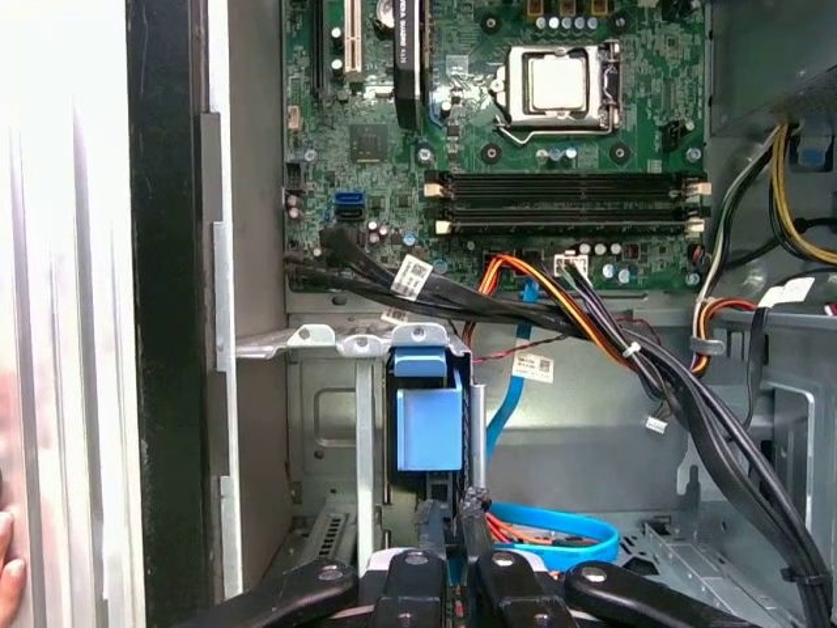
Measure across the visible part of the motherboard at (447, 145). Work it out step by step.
Actual size: about 24.3 cm
Edges: (285, 145), (702, 145)
Size in pixels = 702 - 285 = 417 px
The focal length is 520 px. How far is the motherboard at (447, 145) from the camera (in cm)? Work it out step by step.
Distance = focal length * actual size / size in pixels = 520 * 24.3 / 417 = 30.3 cm
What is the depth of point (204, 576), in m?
0.152
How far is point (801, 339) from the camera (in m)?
0.226
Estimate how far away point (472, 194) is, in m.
0.292
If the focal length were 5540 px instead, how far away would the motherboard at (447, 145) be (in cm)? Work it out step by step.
Distance = focal length * actual size / size in pixels = 5540 * 24.3 / 417 = 322.8 cm
